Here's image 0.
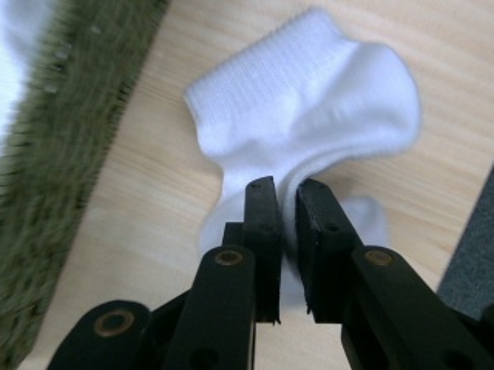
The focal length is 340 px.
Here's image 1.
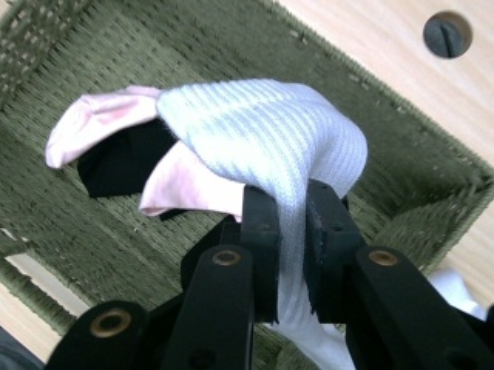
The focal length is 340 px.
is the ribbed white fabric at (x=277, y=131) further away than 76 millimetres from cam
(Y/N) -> Y
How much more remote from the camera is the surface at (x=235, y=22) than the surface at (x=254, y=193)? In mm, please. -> 178 millimetres
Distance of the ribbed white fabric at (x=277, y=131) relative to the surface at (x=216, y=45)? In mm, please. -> 263 millimetres
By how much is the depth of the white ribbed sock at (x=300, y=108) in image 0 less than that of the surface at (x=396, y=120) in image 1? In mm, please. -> 125 millimetres
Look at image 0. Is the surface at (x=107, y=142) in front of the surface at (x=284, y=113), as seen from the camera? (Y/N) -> N
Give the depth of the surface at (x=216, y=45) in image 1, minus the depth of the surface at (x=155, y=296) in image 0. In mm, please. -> 160 millimetres
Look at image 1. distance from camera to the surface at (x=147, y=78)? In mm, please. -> 338 millimetres
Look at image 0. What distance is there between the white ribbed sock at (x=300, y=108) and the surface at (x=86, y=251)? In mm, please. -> 133 millimetres
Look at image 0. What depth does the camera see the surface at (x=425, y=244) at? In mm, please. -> 170 millimetres
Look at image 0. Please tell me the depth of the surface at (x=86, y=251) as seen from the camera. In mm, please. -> 174 millimetres
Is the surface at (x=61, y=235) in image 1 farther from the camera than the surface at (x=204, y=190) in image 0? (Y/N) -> Y
